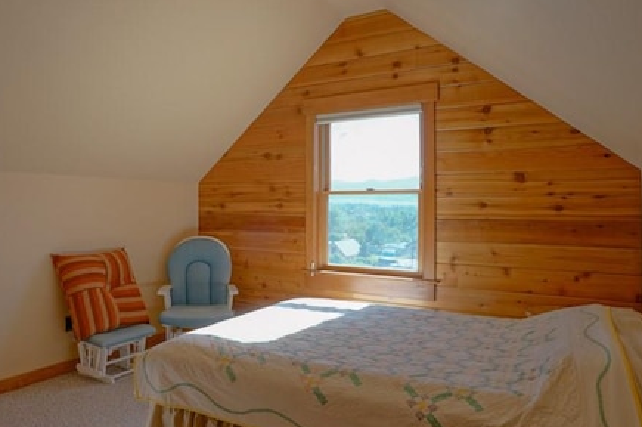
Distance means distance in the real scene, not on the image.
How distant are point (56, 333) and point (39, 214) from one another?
0.90 meters

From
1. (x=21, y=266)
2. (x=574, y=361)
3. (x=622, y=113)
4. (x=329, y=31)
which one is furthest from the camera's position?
(x=329, y=31)

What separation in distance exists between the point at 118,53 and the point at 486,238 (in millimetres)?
2696

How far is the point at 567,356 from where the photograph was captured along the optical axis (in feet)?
5.78

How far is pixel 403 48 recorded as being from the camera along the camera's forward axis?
3.77 metres

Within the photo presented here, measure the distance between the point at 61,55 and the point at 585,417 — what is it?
9.51ft

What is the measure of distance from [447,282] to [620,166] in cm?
126

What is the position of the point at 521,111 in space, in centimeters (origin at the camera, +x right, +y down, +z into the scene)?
(130, -66, 340)

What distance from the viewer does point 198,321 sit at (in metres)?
3.60

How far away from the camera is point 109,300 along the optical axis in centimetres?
344

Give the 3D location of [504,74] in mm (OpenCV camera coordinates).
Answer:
(1131, -864, 3247)

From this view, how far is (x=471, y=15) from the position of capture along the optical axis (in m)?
2.46

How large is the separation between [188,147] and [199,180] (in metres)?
0.61

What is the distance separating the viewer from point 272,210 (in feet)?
14.2

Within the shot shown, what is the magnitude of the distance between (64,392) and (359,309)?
2.07 meters

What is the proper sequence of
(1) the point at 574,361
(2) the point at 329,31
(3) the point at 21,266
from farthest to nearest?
(2) the point at 329,31 → (3) the point at 21,266 → (1) the point at 574,361

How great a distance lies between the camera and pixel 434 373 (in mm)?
1888

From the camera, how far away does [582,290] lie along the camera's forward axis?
326cm

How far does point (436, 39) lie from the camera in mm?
3615

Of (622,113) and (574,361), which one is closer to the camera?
(574,361)

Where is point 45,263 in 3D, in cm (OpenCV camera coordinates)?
(-202, 37, 335)

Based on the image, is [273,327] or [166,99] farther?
[166,99]

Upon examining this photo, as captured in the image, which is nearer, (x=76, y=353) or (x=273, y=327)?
(x=273, y=327)
